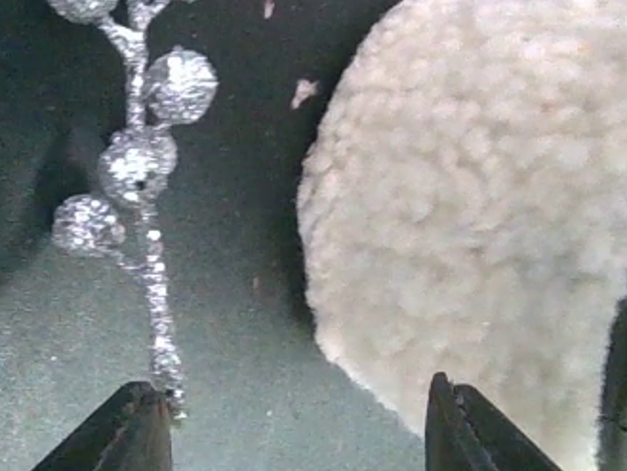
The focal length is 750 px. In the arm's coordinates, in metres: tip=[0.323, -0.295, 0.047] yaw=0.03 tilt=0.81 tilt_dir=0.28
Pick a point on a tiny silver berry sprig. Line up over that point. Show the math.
Tiny silver berry sprig: pixel (170, 92)
Going straight down, the gripper lands at: (135, 322)
Error right in the picture ≈ -0.006 m, after correcting for the viewing angle (in raw pixels, the point is right of the landing spot)
Error up in the picture ≈ 0.041 m
Picture right, in the arm's axes = (cos(yaw), sin(yaw)) = (cos(0.03), sin(0.03)) = (1.000, 0.030)
Picture up, in the arm's axes = (-sin(yaw), cos(yaw)) = (-0.030, 1.000)
Move = error right * picture right + error up * picture up = -0.006 * (1.000, 0.030) + 0.041 * (-0.030, 1.000) = (-0.007, 0.041) m
New position = tip + move = (0.323, -0.295) + (-0.007, 0.041) = (0.316, -0.254) m
Length of the move = sqrt((-0.007)^2 + 0.041^2) = 0.042 m
Lined up before the move (within 0.02 m)? 0.042 >= 0.02, so no
